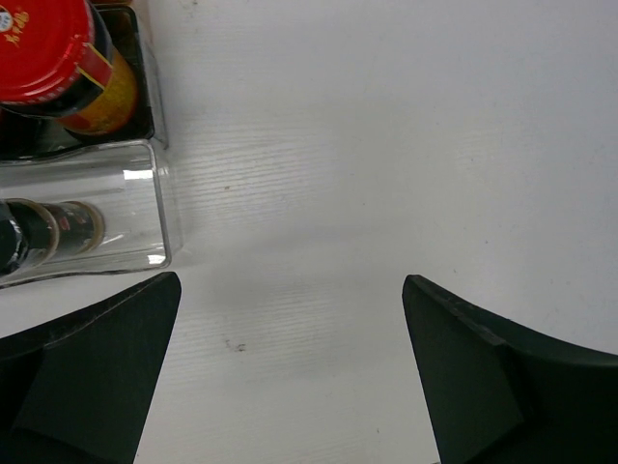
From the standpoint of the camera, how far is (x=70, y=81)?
0.525 feet

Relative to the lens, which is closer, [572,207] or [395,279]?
[395,279]

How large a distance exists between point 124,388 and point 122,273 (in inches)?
8.16

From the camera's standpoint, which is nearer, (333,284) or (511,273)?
(333,284)

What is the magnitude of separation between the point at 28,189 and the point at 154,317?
225 millimetres

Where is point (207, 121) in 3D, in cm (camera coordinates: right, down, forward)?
(-7.7, -9.1, 29.5)

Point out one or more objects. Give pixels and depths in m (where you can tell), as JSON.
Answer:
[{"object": "clear rack", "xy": [162, 193]}, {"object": "red-lidded jar", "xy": [48, 48], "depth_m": 0.153}]

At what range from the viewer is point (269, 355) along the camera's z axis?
311 mm

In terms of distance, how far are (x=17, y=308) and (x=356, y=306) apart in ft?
0.865

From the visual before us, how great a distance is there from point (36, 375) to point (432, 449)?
1.155 feet

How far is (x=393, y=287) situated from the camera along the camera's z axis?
1.059 ft

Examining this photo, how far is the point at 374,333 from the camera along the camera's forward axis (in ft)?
1.058

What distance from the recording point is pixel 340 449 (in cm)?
32.4

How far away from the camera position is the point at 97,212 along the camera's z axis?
28.2 centimetres

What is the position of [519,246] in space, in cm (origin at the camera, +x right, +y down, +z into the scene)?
(19.4, 0.8, 33.8)

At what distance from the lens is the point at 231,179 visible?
11.78 inches

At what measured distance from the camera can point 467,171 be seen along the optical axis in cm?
32.7

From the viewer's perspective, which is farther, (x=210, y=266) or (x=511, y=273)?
(x=511, y=273)
